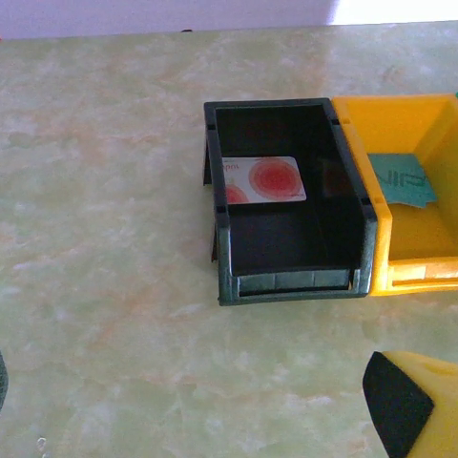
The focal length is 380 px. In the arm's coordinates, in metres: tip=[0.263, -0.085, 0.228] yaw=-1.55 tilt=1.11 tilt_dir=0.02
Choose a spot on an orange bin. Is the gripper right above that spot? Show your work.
Orange bin: at (434, 272)
Where the gripper would land: (185, 437)
Gap right in the picture ≈ 0.196 m
Gap up in the picture ≈ 0.114 m
Picture right, in the arm's axes = (cos(yaw), sin(yaw)) = (cos(-1.55), sin(-1.55)) = (0.021, -1.000)
Picture up, in the arm's axes = (-sin(yaw), cos(yaw)) = (1.000, 0.021)
Move = gap right × picture right + gap up × picture up = 0.196 × (0.021, -1.000) + 0.114 × (1.000, 0.021) = (0.118, -0.194) m
Goal = tip + move = (0.263, -0.085) + (0.118, -0.194) = (0.381, -0.279) m
Distance to move = √(0.118² + (-0.194)²) = 0.227 m
Lined up (within 0.02 m)? 0.227 ≥ 0.02, so no
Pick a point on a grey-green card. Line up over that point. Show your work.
Grey-green card: at (401, 177)
Where the gripper would land: (185, 437)
Gap right in the picture ≈ 0.218 m
Gap up in the picture ≈ 0.234 m
Picture right, in the arm's axes = (cos(yaw), sin(yaw)) = (cos(-1.55), sin(-1.55)) = (0.021, -1.000)
Picture up, in the arm's axes = (-sin(yaw), cos(yaw)) = (1.000, 0.021)
Move = gap right × picture right + gap up × picture up = 0.218 × (0.021, -1.000) + 0.234 × (1.000, 0.021) = (0.239, -0.213) m
Goal = tip + move = (0.263, -0.085) + (0.239, -0.213) = (0.502, -0.298) m
Distance to move = √(0.239² + (-0.213)²) = 0.320 m
Already lined up (within 0.02 m)? 0.320 ≥ 0.02, so no
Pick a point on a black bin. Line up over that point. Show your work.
Black bin: at (286, 281)
Where the gripper would land: (185, 437)
Gap right in the picture ≈ 0.078 m
Gap up in the picture ≈ 0.104 m
Picture right, in the arm's axes = (cos(yaw), sin(yaw)) = (cos(-1.55), sin(-1.55)) = (0.021, -1.000)
Picture up, in the arm's axes = (-sin(yaw), cos(yaw)) = (1.000, 0.021)
Move = gap right × picture right + gap up × picture up = 0.078 × (0.021, -1.000) + 0.104 × (1.000, 0.021) = (0.106, -0.076) m
Goal = tip + move = (0.263, -0.085) + (0.106, -0.076) = (0.369, -0.161) m
Distance to move = √(0.106² + (-0.076)²) = 0.130 m
Already lined up (within 0.02 m)? 0.130 ≥ 0.02, so no
